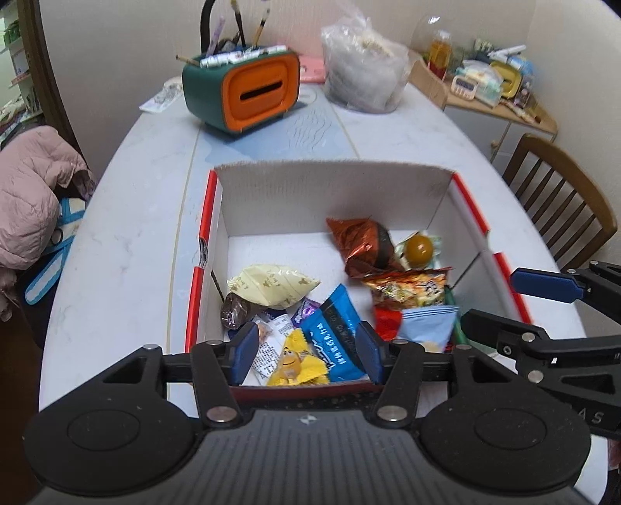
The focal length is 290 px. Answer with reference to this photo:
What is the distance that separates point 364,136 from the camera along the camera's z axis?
0.525m

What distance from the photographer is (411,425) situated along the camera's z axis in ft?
0.187

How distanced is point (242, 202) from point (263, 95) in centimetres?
27.8

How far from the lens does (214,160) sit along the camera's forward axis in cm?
45.3

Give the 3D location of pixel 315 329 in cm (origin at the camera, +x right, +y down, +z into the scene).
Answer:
(0.8, 6.5, 26.1)

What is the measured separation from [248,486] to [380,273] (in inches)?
9.73

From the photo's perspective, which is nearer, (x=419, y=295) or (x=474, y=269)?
(x=419, y=295)

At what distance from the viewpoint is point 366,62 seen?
1.627 feet

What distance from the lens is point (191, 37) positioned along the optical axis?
66.0 centimetres

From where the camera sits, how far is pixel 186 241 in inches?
13.88

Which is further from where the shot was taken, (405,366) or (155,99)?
(155,99)

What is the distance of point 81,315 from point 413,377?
37.2 cm

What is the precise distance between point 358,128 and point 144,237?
1.458ft

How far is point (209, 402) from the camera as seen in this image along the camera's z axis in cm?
6.4

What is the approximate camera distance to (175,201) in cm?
39.3

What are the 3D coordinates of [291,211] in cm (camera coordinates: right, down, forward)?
(-1.8, -5.5, 33.6)

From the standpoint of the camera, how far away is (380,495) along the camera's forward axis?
0.122ft

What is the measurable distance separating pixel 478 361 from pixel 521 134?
3.444ft

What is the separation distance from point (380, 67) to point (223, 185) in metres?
0.456

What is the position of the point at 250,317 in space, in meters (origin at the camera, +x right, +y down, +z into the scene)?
(-0.055, 0.057, 0.274)

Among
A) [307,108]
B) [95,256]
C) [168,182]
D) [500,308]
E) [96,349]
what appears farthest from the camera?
[307,108]

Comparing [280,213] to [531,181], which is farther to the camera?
[531,181]

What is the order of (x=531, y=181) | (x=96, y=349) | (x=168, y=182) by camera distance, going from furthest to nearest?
(x=531, y=181), (x=168, y=182), (x=96, y=349)
